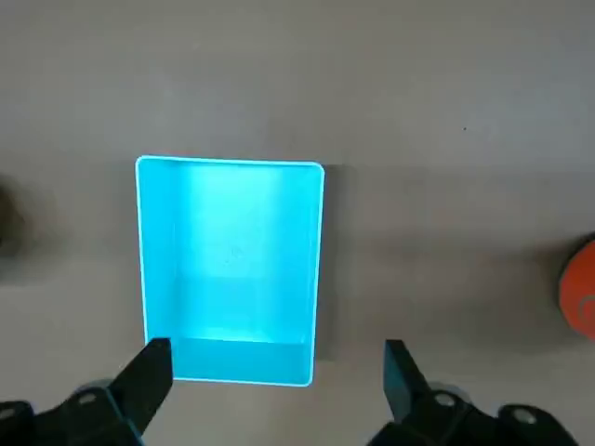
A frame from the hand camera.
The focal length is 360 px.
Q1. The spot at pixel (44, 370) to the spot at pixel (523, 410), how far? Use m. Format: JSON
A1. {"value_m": 0.78}

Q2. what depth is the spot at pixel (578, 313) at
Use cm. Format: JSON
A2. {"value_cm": 55}

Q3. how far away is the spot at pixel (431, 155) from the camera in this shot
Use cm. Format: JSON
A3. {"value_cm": 55}

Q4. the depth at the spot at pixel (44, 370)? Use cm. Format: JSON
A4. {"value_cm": 64}

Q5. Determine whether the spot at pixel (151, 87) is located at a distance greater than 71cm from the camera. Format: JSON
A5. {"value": false}

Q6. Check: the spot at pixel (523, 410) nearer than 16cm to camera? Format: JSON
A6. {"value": true}

